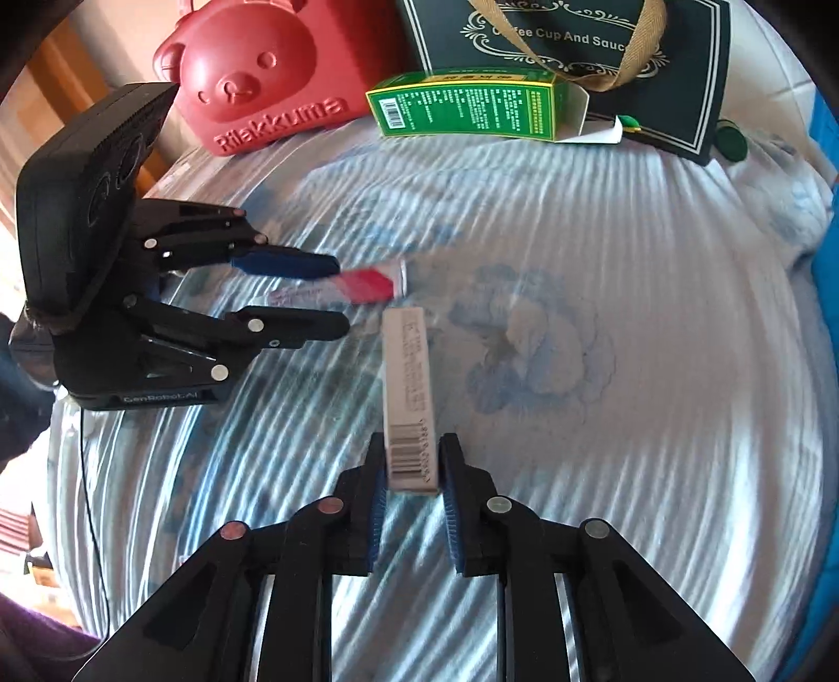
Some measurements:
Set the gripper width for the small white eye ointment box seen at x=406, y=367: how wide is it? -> Approx. 18 mm
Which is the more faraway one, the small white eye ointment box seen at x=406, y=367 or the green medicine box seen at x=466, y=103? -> The green medicine box
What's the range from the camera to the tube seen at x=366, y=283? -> Approx. 161 mm
